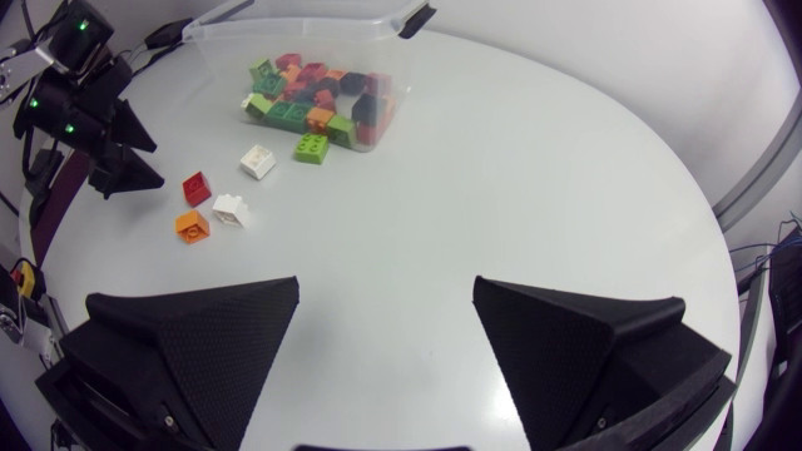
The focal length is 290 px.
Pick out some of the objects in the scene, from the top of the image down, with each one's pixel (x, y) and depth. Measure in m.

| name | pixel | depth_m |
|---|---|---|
| red toy brick | [283, 62] | 0.252 |
| lime green toy brick | [260, 69] | 0.271 |
| clear plastic bin | [338, 70] | 0.245 |
| red toy brick | [312, 72] | 0.256 |
| orange toy brick | [291, 74] | 0.267 |
| red toy brick | [377, 84] | 0.253 |
| lime green toy brick | [272, 85] | 0.293 |
| orange toy brick | [325, 99] | 0.290 |
| lime green toy brick | [257, 105] | 0.338 |
| lime green toy brick | [285, 115] | 0.341 |
| orange toy brick | [317, 118] | 0.321 |
| lime green toy brick | [341, 130] | 0.326 |
| lime green toy brick | [312, 148] | 0.321 |
| white toy brick | [258, 160] | 0.316 |
| red toy brick | [196, 188] | 0.296 |
| white toy brick | [232, 211] | 0.267 |
| orange toy brick | [192, 227] | 0.264 |

